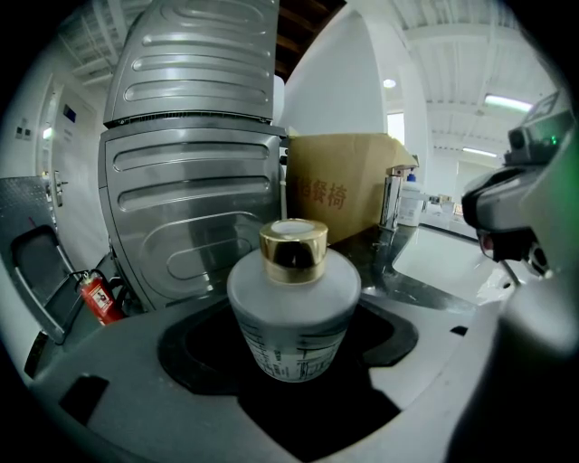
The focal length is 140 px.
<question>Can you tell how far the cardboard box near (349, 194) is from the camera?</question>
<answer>45.3 cm</answer>
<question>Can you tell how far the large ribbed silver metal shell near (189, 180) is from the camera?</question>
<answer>27.7 cm</answer>
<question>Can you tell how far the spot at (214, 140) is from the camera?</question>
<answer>28.1 cm</answer>
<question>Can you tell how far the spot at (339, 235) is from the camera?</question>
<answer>52.3 cm</answer>
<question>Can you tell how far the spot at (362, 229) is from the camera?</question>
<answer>45.8 cm</answer>
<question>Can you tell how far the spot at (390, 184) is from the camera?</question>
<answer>31.0 cm</answer>
